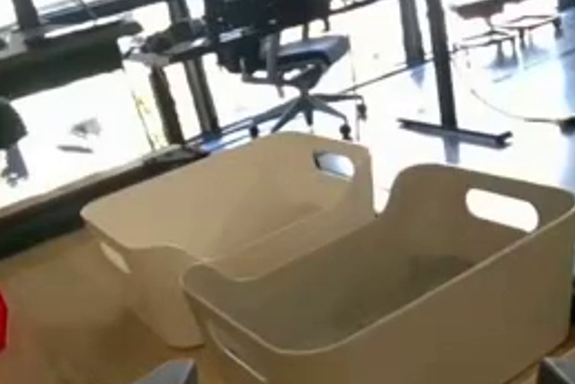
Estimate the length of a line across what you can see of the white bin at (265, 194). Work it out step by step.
True size ≈ 20.6 cm
Opposite edges: (125, 285), (368, 151)
Apparent size = √((368 - 125)² + (285 - 151)²) = 277 px
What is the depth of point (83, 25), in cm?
112.7
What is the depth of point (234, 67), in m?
3.449
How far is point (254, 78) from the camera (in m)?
3.456
